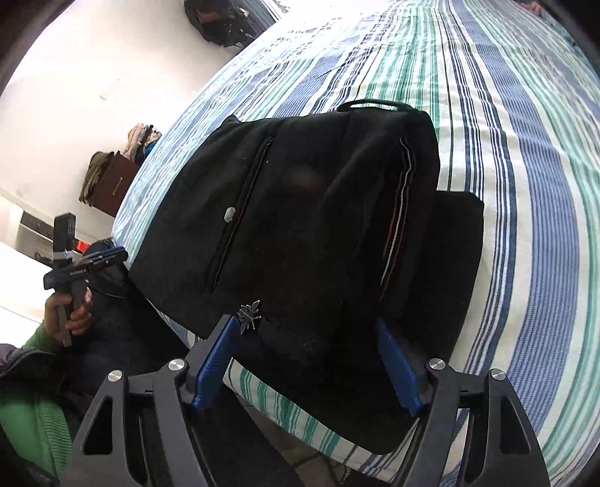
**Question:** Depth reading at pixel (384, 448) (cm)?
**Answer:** Approximately 9.8 cm.

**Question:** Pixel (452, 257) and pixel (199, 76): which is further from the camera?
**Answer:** Pixel (199, 76).

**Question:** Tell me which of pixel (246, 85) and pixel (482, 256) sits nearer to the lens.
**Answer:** Pixel (482, 256).

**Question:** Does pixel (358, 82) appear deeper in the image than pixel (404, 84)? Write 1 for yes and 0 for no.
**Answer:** 1

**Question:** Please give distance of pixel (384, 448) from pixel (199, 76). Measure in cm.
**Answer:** Approximately 276.8 cm.

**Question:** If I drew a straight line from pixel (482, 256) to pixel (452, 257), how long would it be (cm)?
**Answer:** Approximately 3.8 cm.

